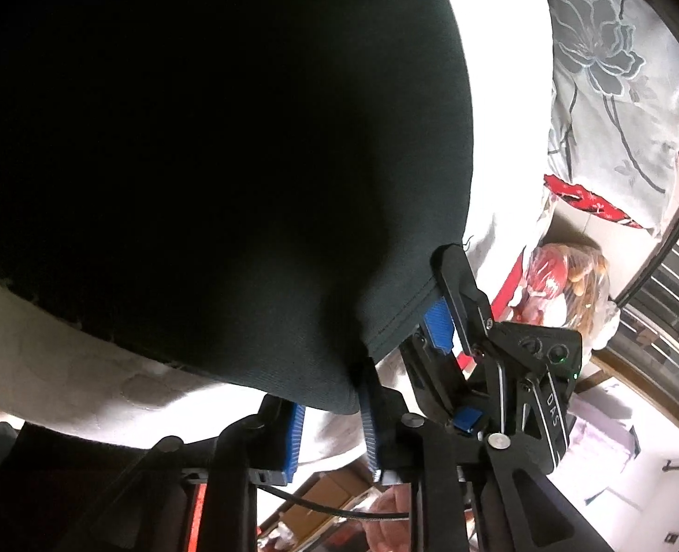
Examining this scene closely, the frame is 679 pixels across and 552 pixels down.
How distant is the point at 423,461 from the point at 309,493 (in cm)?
216.6

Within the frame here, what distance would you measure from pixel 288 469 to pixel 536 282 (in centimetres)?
103.4

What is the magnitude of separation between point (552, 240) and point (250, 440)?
1.217 meters

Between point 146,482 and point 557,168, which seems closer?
point 146,482

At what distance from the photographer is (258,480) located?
0.193ft

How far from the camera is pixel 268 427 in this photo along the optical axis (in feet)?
0.248

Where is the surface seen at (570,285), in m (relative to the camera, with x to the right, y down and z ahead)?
(0.812, 0.020, 0.771)

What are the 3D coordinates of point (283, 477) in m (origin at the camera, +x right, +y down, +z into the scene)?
(-0.014, 0.052, 0.060)

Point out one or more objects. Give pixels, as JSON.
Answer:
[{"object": "pants", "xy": [198, 171]}]

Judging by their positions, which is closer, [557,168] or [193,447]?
[193,447]

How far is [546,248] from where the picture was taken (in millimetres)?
819

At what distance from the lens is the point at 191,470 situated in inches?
2.18

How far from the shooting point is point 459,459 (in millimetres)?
61

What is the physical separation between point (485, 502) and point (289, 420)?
63mm

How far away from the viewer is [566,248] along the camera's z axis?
31.45 inches

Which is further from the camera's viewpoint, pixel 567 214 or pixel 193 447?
pixel 567 214

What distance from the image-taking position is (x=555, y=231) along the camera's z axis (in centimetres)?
90.4

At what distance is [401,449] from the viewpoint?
0.069 meters
